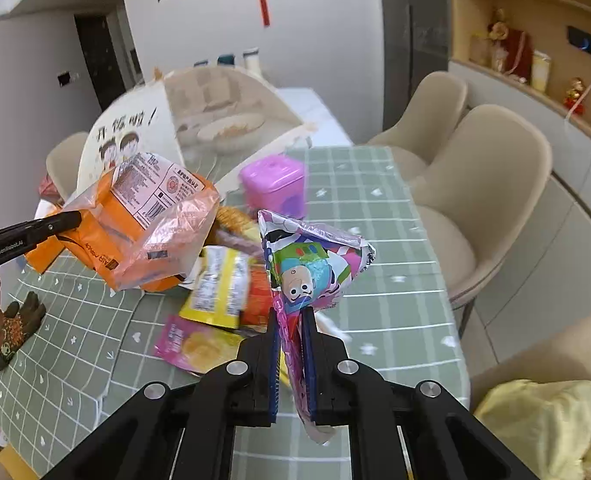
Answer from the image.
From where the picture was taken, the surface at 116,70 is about 266 cm away.
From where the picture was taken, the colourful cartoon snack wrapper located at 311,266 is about 12 cm away.
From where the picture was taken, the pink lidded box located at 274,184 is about 35 cm away.
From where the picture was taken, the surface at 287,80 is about 172 cm away.
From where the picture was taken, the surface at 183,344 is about 27 cm away.
